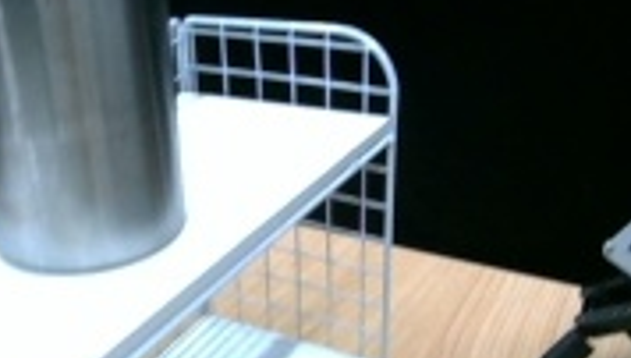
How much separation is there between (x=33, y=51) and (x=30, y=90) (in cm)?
1.4

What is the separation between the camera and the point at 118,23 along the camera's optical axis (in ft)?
0.914

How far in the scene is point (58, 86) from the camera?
274mm

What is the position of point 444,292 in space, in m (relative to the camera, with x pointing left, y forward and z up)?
(-0.106, 0.648, -0.095)

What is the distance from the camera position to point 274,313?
61.7 cm

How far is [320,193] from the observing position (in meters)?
0.386

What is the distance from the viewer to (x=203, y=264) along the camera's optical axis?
0.301 m

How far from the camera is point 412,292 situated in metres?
0.648

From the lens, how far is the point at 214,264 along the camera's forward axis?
0.989ft

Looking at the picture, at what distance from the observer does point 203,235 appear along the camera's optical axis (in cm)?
32.2

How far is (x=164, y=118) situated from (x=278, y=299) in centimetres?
35.5

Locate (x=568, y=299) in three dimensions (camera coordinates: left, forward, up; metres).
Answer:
(-0.204, 0.639, -0.099)

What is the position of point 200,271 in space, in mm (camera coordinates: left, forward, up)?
(45, 295, -36)

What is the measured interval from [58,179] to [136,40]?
0.060 metres

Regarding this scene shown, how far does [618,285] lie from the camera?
0.531 meters

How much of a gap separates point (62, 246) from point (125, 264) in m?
0.026

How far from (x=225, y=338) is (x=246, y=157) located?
0.212m
